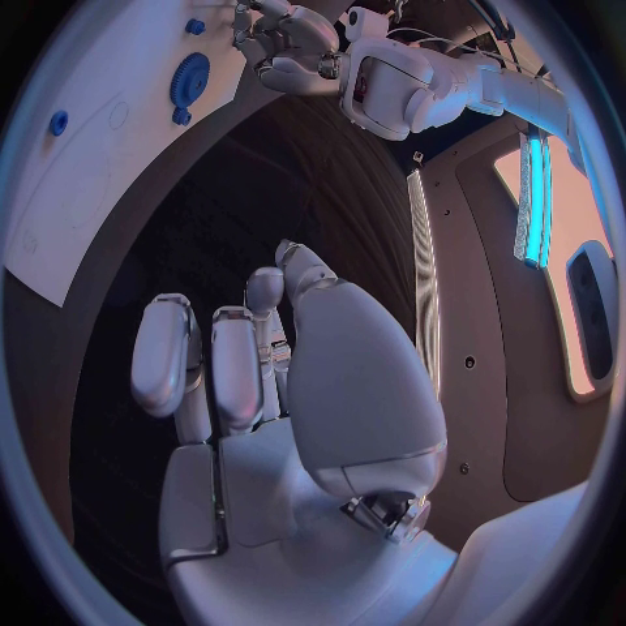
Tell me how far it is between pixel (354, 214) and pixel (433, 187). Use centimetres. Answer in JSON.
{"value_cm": 203.8}

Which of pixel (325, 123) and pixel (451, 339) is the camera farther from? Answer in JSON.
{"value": "pixel (451, 339)"}

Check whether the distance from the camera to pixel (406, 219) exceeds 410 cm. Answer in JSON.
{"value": false}

